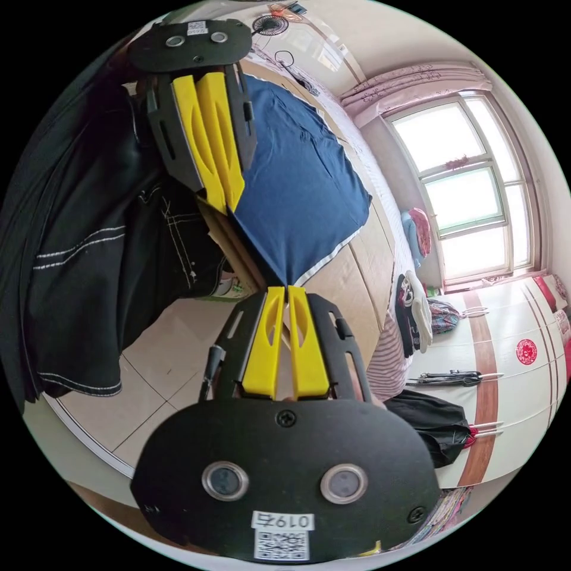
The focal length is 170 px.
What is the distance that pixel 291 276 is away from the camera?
0.927 feet

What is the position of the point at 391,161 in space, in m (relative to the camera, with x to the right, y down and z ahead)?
(1.833, -2.234, 2.079)

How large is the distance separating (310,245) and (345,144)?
1052mm

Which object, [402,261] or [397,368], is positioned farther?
[402,261]

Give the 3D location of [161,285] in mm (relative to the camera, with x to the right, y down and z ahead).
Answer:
(-180, -5, 200)

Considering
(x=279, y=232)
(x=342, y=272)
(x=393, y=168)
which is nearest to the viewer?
(x=279, y=232)

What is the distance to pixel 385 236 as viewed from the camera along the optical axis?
90.9cm

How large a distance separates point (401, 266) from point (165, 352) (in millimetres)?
1850

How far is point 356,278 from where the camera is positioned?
0.478m

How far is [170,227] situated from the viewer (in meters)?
0.189

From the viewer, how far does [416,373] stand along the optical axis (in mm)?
1757

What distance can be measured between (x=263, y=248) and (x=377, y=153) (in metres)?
3.372

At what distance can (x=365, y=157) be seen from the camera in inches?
55.56

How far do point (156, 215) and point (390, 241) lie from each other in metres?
1.260

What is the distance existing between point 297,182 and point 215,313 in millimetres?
849

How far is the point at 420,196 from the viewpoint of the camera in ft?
7.130

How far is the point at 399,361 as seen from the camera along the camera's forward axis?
906 millimetres

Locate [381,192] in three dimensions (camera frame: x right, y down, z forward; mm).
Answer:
(1019, -1042, 1464)

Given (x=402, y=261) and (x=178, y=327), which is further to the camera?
(x=402, y=261)

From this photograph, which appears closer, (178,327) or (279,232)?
(279,232)

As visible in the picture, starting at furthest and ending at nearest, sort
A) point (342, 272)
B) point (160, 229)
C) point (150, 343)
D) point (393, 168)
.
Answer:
point (393, 168), point (150, 343), point (342, 272), point (160, 229)

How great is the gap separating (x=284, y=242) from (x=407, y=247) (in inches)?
100.46

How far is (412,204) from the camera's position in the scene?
2321 mm
